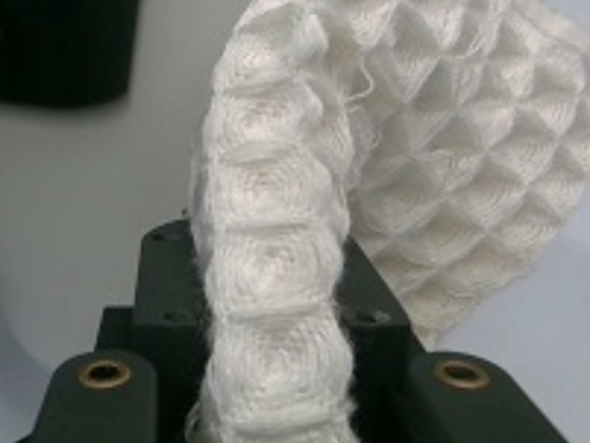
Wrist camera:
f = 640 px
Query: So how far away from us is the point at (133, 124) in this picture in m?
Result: 0.126m
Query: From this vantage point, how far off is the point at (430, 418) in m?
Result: 0.070m
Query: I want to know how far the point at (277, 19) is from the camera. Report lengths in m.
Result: 0.087m
